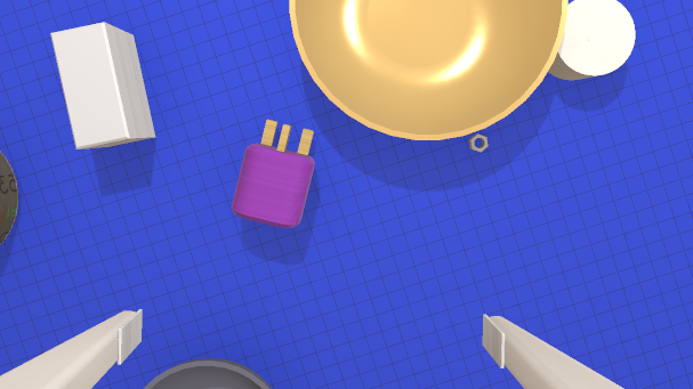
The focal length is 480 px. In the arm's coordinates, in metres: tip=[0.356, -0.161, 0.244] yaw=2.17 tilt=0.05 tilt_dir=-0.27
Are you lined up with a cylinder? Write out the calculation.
Cylinder: at (594, 38)
Going straight down, the gripper lands at: (326, 222)
Gap right in the image ≈ 0.145 m
Gap up in the image ≈ 0.111 m
Image right, in the arm's axes = (cos(yaw), sin(yaw)) = (cos(2.17), sin(2.17)) = (-0.564, 0.826)
Image up, in the arm's axes = (-sin(yaw), cos(yaw)) = (-0.826, -0.564)
Move = gap right × image right + gap up × image up = 0.145 × (-0.564, 0.826) + 0.111 × (-0.826, -0.564) = (-0.173, 0.057) m
Target = tip + move = (0.356, -0.161) + (-0.173, 0.057) = (0.183, -0.104) m
Length of the move = √((-0.173)² + 0.057²) = 0.182 m
Lined up (within 0.02 m)? 0.182 ≥ 0.02, so no
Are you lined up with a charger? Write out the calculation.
Charger: at (274, 179)
Going straight down, the gripper lands at: (326, 222)
Gap right in the image ≈ -0.028 m
Gap up in the image ≈ 0.030 m
Image right, in the arm's axes = (cos(yaw), sin(yaw)) = (cos(2.17), sin(2.17)) = (-0.564, 0.826)
Image up, in the arm's axes = (-sin(yaw), cos(yaw)) = (-0.826, -0.564)
Move = gap right × image right + gap up × image up = -0.028 × (-0.564, 0.826) + 0.030 × (-0.826, -0.564) = (-0.009, -0.040) m
Target = tip + move = (0.356, -0.161) + (-0.009, -0.040) = (0.347, -0.201) m
Length of the move = √((-0.009)² + (-0.040)²) = 0.041 m
Lined up (within 0.02 m)? 0.041 ≥ 0.02, so no
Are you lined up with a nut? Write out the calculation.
Nut: at (483, 143)
Going straight down, the gripper lands at: (326, 222)
Gap right in the image ≈ 0.093 m
Gap up in the image ≈ 0.051 m
Image right, in the arm's axes = (cos(yaw), sin(yaw)) = (cos(2.17), sin(2.17)) = (-0.564, 0.826)
Image up, in the arm's axes = (-sin(yaw), cos(yaw)) = (-0.826, -0.564)
Move = gap right × image right + gap up × image up = 0.093 × (-0.564, 0.826) + 0.051 × (-0.826, -0.564) = (-0.095, 0.048) m
Target = tip + move = (0.356, -0.161) + (-0.095, 0.048) = (0.261, -0.113) m
Length of the move = √((-0.095)² + 0.048²) = 0.106 m
Lined up (within 0.02 m)? 0.106 ≥ 0.02, so no
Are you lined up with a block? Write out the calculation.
Block: at (102, 86)
Going straight down, the gripper lands at: (326, 222)
Gap right in the image ≈ -0.119 m
Gap up in the image ≈ 0.078 m
Image right, in the arm's axes = (cos(yaw), sin(yaw)) = (cos(2.17), sin(2.17)) = (-0.564, 0.826)
Image up, in the arm's axes = (-sin(yaw), cos(yaw)) = (-0.826, -0.564)
Move = gap right × image right + gap up × image up = -0.119 × (-0.564, 0.826) + 0.078 × (-0.826, -0.564) = (0.003, -0.142) m
Target = tip + move = (0.356, -0.161) + (0.003, -0.142) = (0.359, -0.303) m
Length of the move = √(0.003² + (-0.142)²) = 0.142 m
Lined up (within 0.02 m)? 0.142 ≥ 0.02, so no
